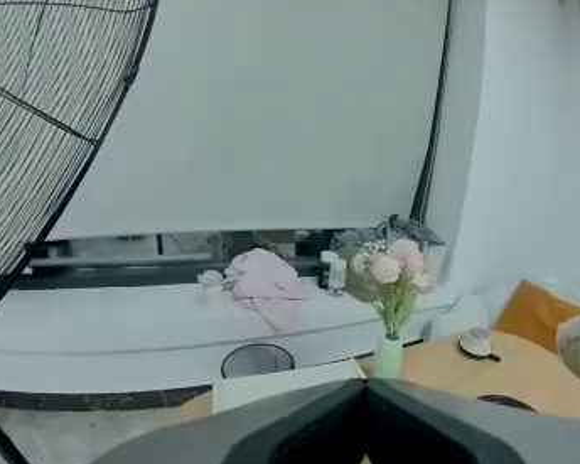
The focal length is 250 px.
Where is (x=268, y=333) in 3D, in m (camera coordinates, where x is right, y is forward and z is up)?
(-0.076, 0.791, -0.318)

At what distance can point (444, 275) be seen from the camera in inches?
38.54

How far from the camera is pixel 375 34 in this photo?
33.97 inches

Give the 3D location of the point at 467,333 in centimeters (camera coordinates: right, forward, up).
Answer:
(41.6, 47.8, -24.4)

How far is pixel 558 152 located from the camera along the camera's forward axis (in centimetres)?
97.7

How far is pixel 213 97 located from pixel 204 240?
1.847ft

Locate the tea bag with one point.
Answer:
[579,350]

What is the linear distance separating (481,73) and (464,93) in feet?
0.377

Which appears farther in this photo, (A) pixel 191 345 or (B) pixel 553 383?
(A) pixel 191 345

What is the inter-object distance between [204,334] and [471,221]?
3.672 feet

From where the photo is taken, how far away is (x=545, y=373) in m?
0.321

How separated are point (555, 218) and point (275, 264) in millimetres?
1649

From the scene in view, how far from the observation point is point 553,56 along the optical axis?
84.4cm

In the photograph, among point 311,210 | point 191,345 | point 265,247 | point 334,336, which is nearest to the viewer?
point 191,345

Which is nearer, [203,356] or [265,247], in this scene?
[203,356]

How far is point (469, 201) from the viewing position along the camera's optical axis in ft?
2.948

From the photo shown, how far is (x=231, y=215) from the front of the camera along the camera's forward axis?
91.1cm

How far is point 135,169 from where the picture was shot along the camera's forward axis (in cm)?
78.3
